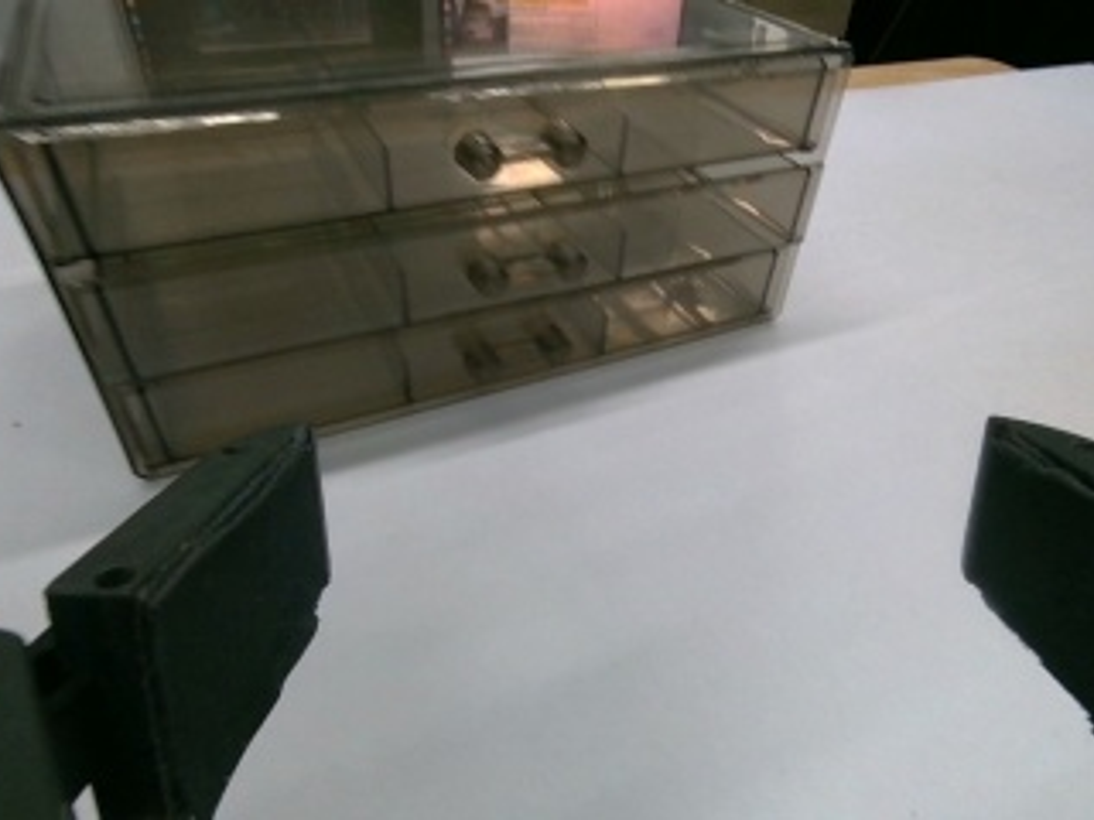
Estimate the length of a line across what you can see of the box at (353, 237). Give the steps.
Actual size ≈ 23.3 cm
Endpoints: (32, 237), (801, 237)
Size in pixels = 801 - 32 = 769 px
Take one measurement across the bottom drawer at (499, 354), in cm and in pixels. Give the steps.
Actual size ≈ 22.8 cm
Endpoints: (122, 431), (776, 299)
Size in pixels = sqrt((776 - 122)^2 + (431 - 299)^2) = 667 px
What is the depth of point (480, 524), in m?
0.214
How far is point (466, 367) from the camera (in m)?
0.246
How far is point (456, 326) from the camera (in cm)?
23.4
